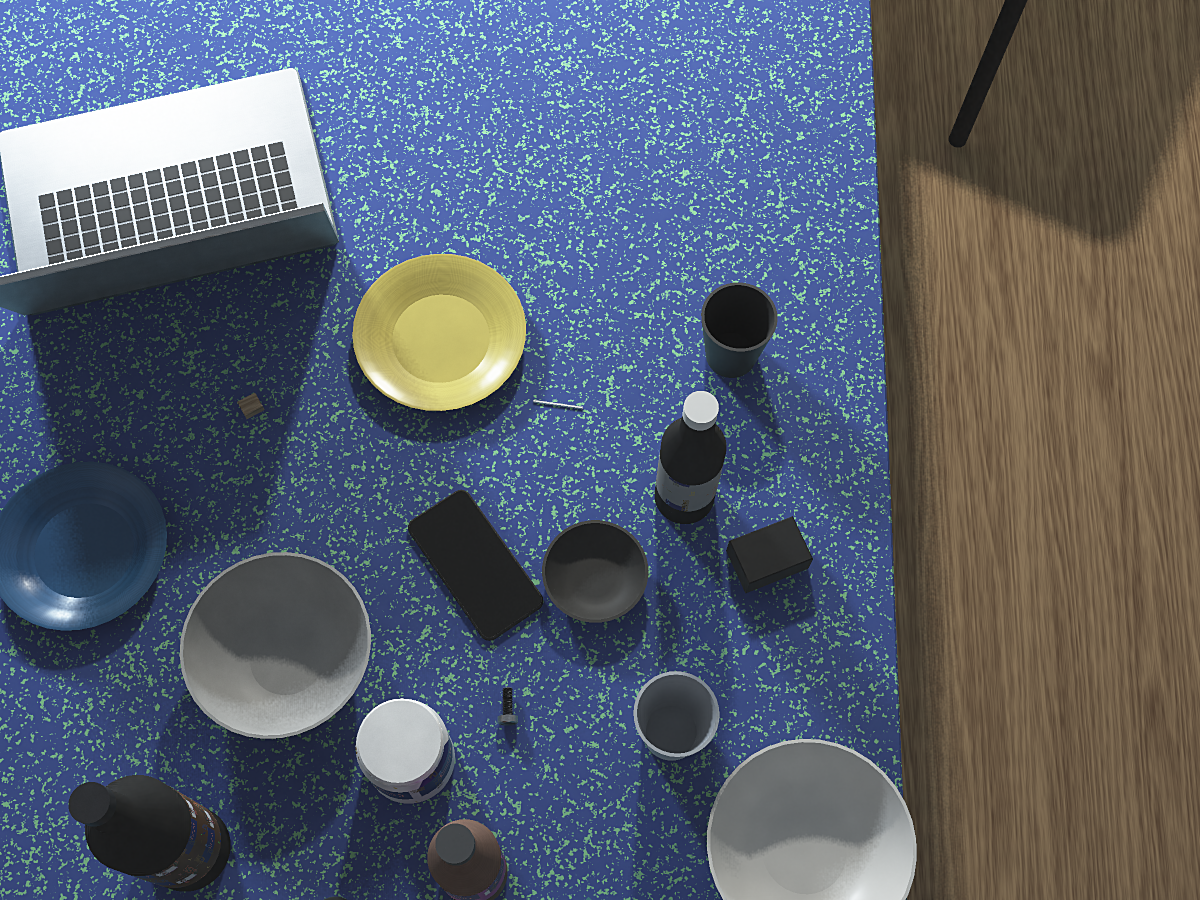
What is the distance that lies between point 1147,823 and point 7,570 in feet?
4.77

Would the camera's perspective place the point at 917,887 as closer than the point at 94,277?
No

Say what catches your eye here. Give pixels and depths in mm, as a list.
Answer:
- bolt (507, 709): 1426 mm
- phone (475, 565): 1480 mm

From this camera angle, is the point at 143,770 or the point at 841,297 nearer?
the point at 143,770

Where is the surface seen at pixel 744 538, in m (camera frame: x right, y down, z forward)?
(0.139, 0.085, 1.465)

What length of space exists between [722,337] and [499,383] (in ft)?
0.78

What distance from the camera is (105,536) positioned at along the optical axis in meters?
1.49

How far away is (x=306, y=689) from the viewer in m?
1.44

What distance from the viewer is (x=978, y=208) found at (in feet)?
7.67

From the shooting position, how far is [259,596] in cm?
145.4

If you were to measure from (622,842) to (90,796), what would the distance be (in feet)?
1.63

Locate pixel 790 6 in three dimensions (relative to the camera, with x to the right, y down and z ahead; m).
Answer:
(0.216, -0.504, 1.728)

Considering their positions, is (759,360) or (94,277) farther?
(759,360)

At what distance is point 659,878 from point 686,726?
0.461ft

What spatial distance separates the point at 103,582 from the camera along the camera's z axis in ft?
4.84

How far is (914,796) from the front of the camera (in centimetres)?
201.8

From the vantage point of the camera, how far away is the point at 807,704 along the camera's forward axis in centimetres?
144.4

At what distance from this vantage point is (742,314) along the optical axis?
154.4 cm
